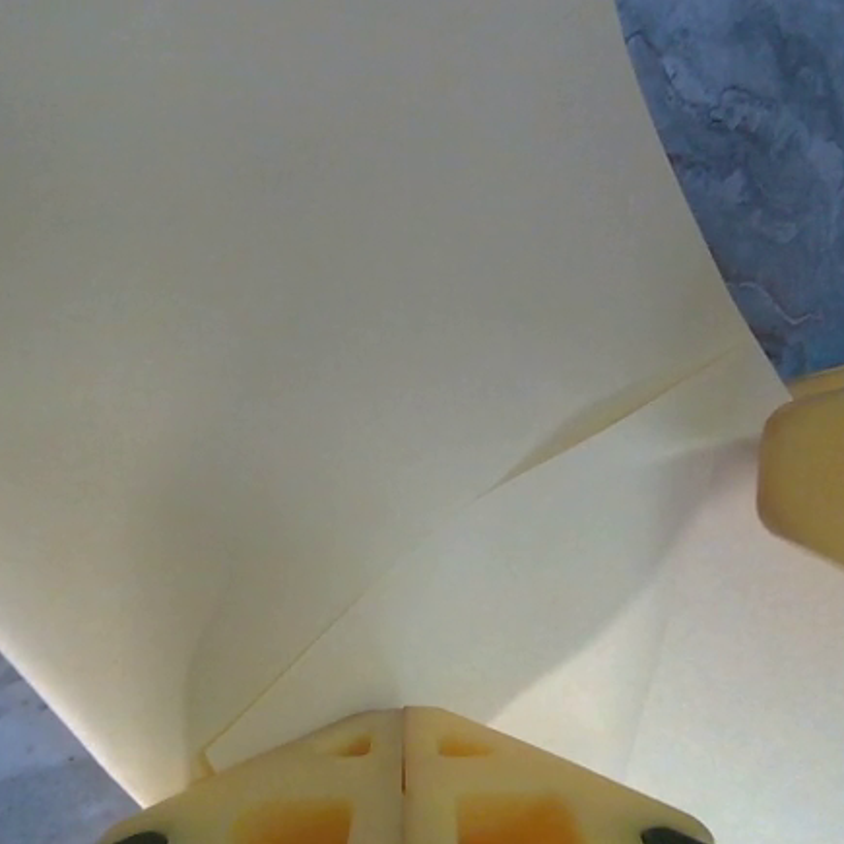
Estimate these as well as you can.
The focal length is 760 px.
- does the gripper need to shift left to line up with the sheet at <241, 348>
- yes
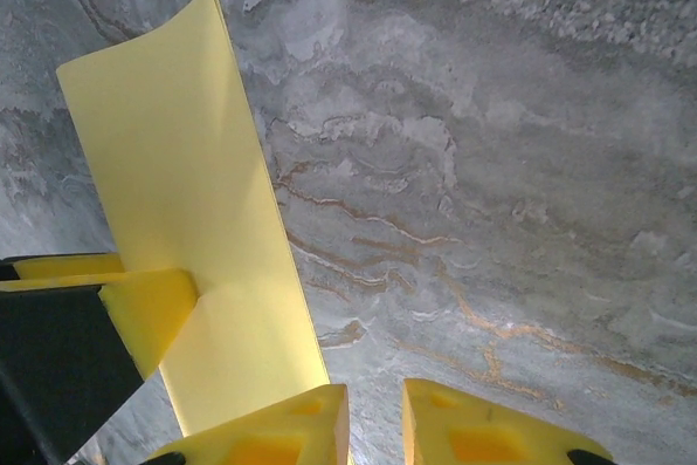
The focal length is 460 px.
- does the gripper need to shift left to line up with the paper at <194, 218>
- yes
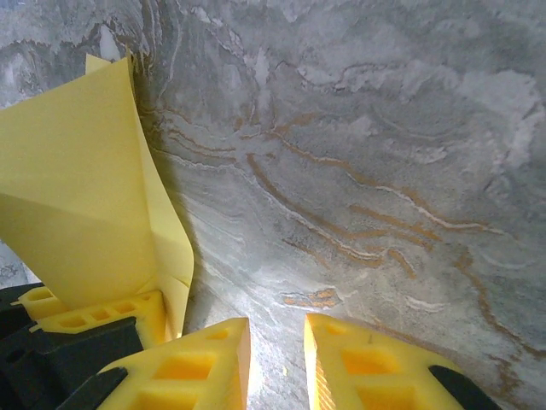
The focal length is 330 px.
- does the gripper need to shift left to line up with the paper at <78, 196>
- yes
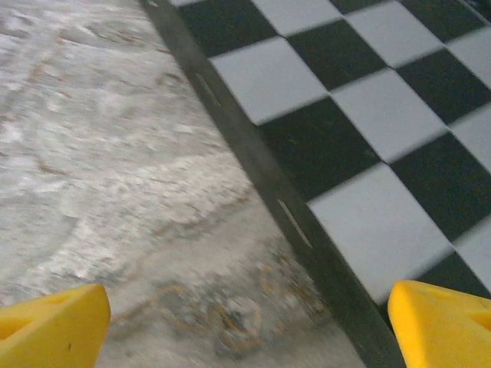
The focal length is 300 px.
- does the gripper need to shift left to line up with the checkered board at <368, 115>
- no
